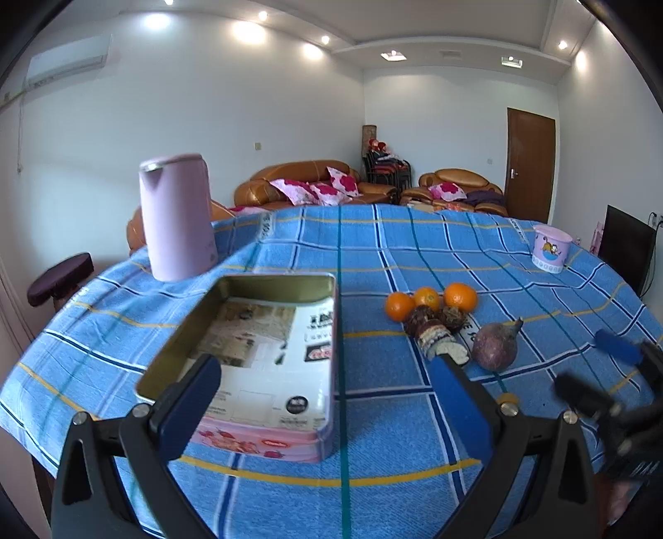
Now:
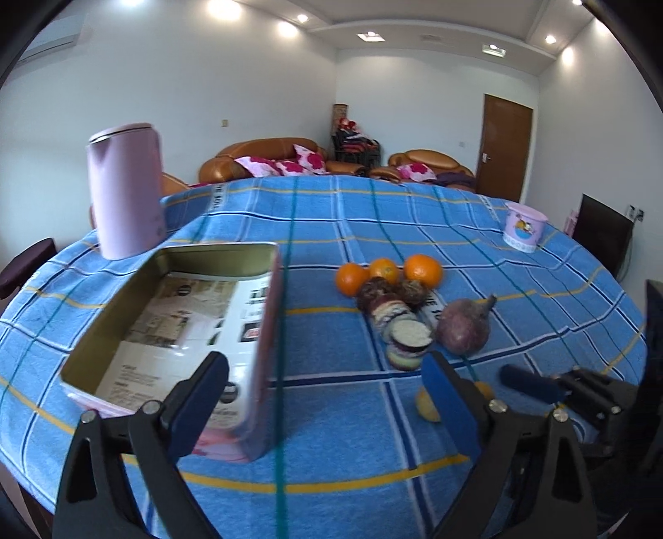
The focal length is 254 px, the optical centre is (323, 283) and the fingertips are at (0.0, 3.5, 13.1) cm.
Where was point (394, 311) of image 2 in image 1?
[438, 335]
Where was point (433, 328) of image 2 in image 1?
[469, 348]
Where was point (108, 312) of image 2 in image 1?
[179, 333]
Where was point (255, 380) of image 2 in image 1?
[330, 394]
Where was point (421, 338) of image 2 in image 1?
[460, 357]
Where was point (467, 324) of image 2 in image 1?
[498, 345]
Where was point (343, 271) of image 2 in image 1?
[391, 300]
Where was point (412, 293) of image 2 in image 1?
[452, 318]
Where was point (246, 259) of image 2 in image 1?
[302, 288]
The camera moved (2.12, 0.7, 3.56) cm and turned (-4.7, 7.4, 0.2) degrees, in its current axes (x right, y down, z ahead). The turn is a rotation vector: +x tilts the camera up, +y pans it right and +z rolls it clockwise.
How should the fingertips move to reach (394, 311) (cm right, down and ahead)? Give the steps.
Same point in image 1: (438, 335)
Lens distortion: small
Without the rotation = (438, 335) rotated by (4.7, -7.4, -0.2) degrees = (399, 311)
Shift in x = 399 − 394 = 5 px, too small to triangulate
Depth ≈ 19.6 cm
Right of the camera ≈ 5.6 cm
Down from the camera ≈ 2.3 cm
Offset = (right, down, depth) − fingertips = (5.6, 2.3, 19.6) − (0.0, 3.5, 13.1) = (5.6, -1.2, 6.5) cm
Between the fingers? no
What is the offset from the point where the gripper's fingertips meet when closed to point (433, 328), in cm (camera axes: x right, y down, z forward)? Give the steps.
Same point in image 1: (469, 348)
Lens distortion: too large to triangulate
Depth ≈ 22.1 cm
Right of the camera ≈ 10.3 cm
Down from the camera ≈ 4.2 cm
Offset = (right, down, depth) − fingertips = (10.3, 4.2, 22.1) − (0.0, 3.5, 13.1) = (10.3, 0.7, 9.0) cm
Between the fingers? no
